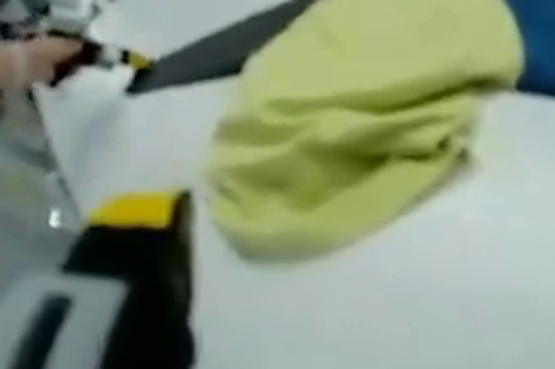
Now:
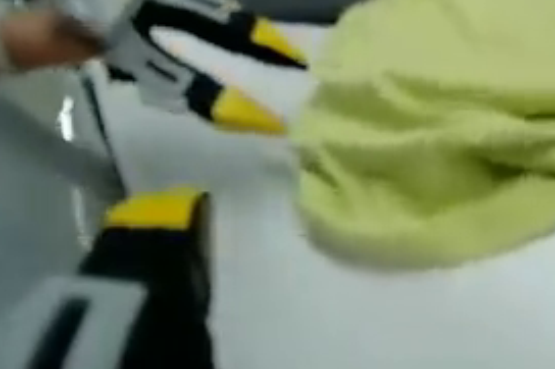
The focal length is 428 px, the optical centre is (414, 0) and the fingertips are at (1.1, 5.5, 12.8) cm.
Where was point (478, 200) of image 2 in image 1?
[348, 190]
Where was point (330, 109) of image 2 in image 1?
[228, 142]
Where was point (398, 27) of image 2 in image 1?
[280, 62]
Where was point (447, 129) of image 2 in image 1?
[311, 135]
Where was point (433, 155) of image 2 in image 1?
[306, 160]
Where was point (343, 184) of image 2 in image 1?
[243, 199]
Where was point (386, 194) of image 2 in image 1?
[277, 199]
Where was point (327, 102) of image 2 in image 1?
[225, 137]
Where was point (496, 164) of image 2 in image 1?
[364, 156]
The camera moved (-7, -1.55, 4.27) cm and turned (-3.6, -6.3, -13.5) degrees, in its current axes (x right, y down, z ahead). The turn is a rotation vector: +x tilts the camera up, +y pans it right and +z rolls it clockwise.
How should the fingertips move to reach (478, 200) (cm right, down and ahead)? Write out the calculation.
Match in image 1: (348, 190)
Lens distortion: too large to triangulate
Estimated depth ~ 20.5 cm
Right of the camera ~ 3.3 cm
Down from the camera ~ 10.5 cm
Offset = (right, down, depth) - fingertips = (3.3, 10.5, 20.5) - (1.1, 5.5, 12.8) = (2.2, 5.0, 7.7) cm
Between the fingers? no
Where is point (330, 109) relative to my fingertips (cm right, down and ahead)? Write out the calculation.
Match in image 1: (228, 142)
Lens distortion: too large to triangulate
Estimated depth ~ 25.3 cm
Right of the camera ~ -5.2 cm
Down from the camera ~ 6.7 cm
Offset = (right, down, depth) - fingertips = (-5.2, 6.7, 25.3) - (1.1, 5.5, 12.8) = (-6.3, 1.2, 12.5) cm
Between the fingers? no
